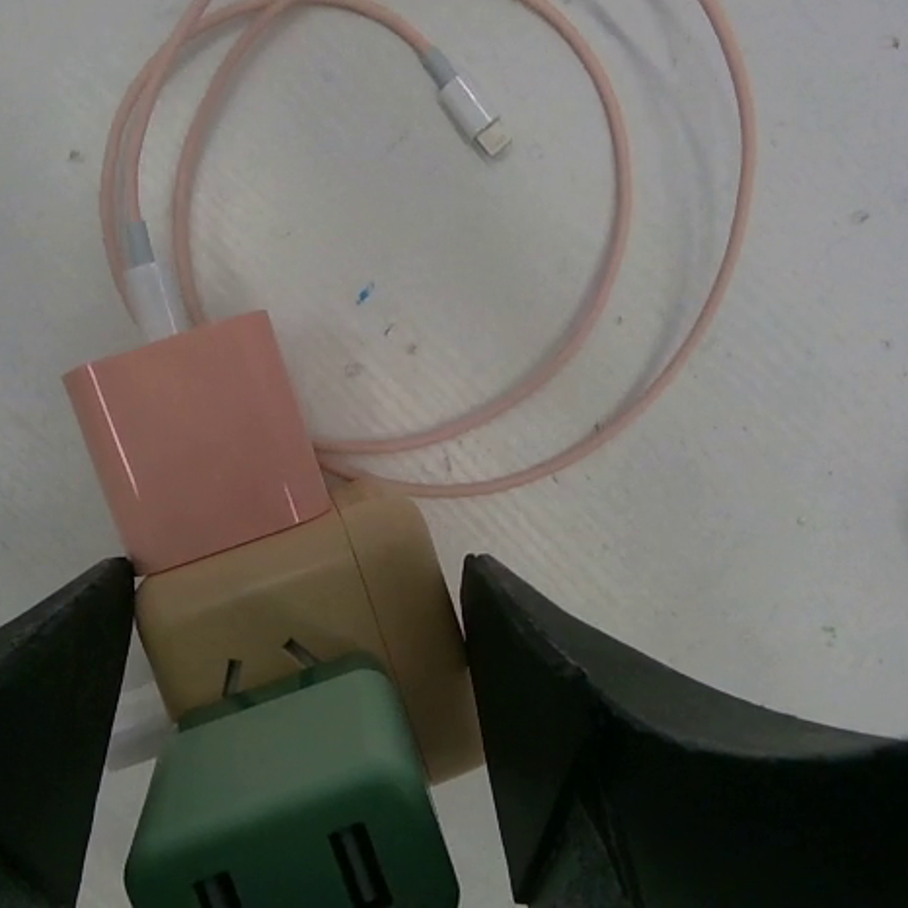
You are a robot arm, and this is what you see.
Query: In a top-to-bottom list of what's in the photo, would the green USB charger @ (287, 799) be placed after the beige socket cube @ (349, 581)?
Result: Yes.
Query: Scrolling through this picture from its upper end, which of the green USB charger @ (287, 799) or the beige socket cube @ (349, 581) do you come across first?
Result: The beige socket cube.
